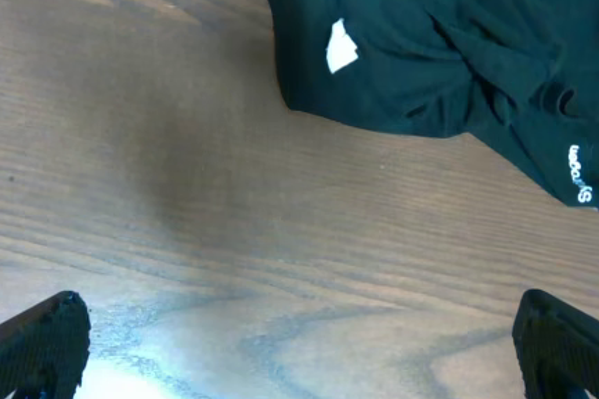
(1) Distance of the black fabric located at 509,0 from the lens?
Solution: ~38.0 cm.
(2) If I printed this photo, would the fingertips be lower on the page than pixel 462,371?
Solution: No.
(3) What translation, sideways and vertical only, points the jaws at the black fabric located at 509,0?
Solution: Right 18.4 cm / up 2.3 cm.
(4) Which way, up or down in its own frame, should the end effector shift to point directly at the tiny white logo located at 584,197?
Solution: Down.
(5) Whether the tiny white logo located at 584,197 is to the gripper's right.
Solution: Yes.
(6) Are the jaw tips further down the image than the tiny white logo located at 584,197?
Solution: Yes.
